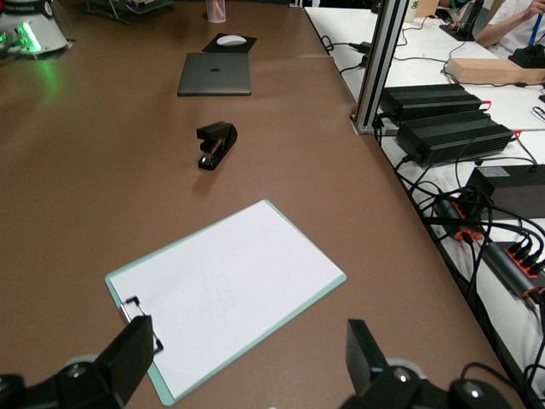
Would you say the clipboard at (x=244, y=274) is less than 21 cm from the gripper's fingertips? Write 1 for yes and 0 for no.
0
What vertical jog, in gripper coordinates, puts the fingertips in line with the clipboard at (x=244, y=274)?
down by 8.9 cm
